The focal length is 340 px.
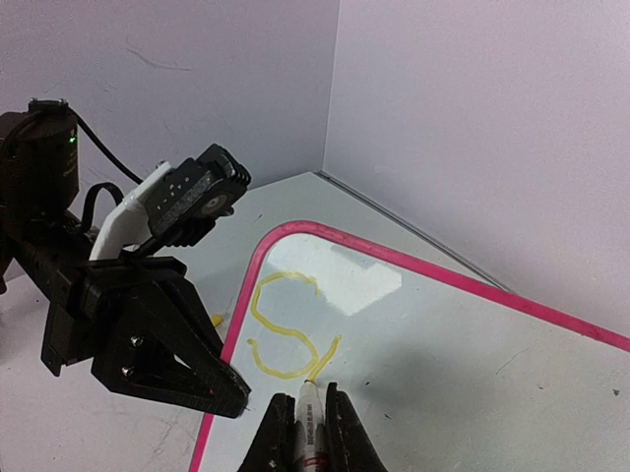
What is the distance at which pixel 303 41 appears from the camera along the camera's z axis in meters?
0.594

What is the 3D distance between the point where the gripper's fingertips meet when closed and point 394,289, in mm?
61

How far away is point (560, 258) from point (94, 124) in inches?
29.51

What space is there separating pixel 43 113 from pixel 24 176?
43mm

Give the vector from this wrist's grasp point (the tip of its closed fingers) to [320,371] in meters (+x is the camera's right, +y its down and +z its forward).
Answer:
(0.003, 0.009, 0.050)

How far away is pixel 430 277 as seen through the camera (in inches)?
5.16

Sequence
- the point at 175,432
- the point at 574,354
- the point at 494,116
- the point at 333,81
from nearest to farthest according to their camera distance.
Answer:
the point at 574,354
the point at 175,432
the point at 494,116
the point at 333,81

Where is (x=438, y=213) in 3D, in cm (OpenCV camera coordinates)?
(24.2, -4.2, 59.7)

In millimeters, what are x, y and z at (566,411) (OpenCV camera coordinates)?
(114, 77, 106)

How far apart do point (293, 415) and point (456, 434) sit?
0.090 meters

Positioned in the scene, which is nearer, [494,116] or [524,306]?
[524,306]

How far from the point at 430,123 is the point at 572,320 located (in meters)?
0.505

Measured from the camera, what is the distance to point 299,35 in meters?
0.581

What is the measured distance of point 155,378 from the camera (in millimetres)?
161

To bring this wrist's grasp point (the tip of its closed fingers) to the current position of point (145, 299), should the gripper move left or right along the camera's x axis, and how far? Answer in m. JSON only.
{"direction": "left", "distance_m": 0.082}

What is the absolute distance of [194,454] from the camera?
164mm

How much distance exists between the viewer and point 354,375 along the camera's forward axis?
5.48 inches

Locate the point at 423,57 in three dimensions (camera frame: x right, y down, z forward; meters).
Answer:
(0.199, -0.308, 0.504)

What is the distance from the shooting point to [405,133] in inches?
23.44

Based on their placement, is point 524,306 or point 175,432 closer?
point 524,306

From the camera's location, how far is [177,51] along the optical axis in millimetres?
457

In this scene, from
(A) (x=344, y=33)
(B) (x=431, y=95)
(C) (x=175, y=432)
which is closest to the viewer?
(C) (x=175, y=432)

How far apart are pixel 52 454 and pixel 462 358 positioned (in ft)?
1.269

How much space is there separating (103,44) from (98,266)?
1.368 feet

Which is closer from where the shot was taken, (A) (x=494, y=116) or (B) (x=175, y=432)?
(B) (x=175, y=432)

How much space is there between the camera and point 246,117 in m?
0.612

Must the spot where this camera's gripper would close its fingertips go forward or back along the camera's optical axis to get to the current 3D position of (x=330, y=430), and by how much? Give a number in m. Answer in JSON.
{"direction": "back", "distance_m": 0.023}
